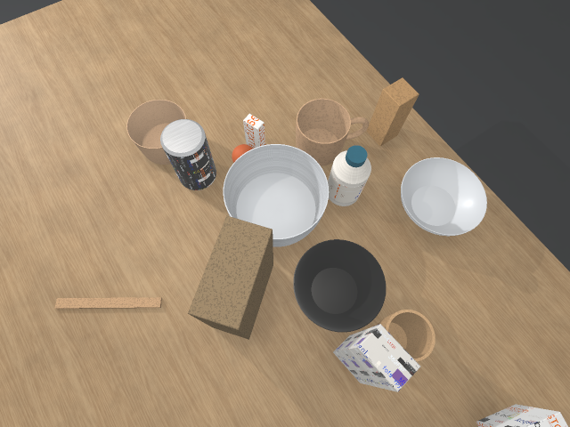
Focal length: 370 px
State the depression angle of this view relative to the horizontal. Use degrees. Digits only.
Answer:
68
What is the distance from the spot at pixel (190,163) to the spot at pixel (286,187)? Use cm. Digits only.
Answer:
17.5
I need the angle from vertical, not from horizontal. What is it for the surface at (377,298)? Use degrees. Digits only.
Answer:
27
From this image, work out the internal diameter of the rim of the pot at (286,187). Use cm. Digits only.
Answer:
15.9
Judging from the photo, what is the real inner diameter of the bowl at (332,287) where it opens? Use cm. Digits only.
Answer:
13.3
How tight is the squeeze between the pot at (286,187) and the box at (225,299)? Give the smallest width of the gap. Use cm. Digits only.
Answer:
1.5
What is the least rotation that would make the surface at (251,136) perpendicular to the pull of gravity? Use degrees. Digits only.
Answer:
90
